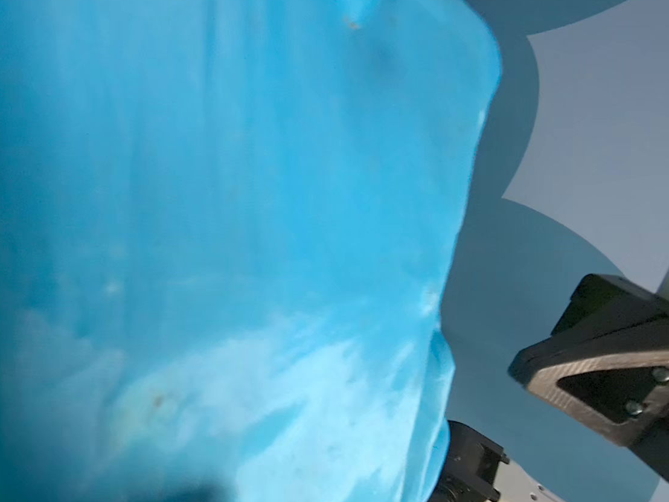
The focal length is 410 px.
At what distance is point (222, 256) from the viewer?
6.3 cm

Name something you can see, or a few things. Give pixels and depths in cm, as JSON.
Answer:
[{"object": "blue fabric", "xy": [199, 187], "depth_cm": 5.7}]

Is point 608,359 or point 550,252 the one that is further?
point 550,252

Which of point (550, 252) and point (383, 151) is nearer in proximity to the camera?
point (383, 151)

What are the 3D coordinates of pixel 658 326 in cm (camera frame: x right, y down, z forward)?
(15.5, 3.7, 24.3)

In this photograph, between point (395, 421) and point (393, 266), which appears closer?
point (393, 266)

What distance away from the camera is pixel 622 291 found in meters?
0.27

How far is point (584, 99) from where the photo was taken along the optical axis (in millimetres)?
674

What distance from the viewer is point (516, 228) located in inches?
28.70

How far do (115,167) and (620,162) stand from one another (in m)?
0.75

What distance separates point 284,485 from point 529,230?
27.28 inches

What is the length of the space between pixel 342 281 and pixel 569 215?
2.272 ft

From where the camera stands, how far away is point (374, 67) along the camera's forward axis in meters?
0.09

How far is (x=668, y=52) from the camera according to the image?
0.64 meters

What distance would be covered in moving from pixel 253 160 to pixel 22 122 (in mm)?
32

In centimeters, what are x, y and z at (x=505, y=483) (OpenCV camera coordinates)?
(16.6, 22.2, 44.7)

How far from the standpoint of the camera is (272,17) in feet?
0.21

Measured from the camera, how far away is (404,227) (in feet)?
0.35
